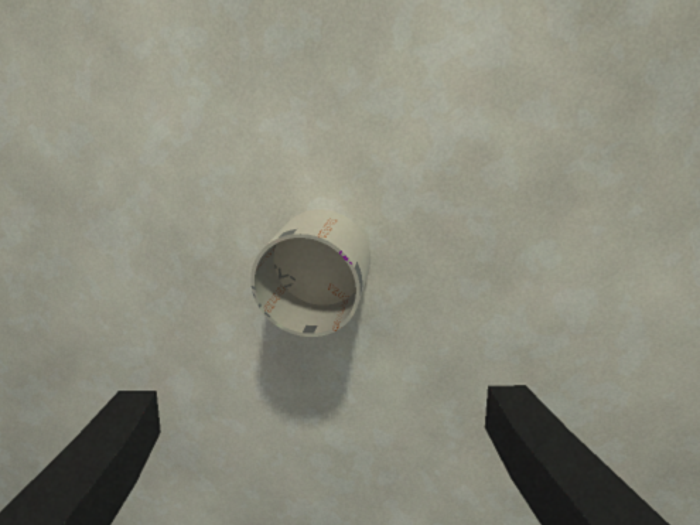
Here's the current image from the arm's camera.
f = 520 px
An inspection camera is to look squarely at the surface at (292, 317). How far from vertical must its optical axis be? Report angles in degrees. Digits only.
90

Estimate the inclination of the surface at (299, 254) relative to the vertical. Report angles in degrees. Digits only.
90

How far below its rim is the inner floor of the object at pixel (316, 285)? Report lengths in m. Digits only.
0.02

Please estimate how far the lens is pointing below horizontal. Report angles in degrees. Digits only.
66

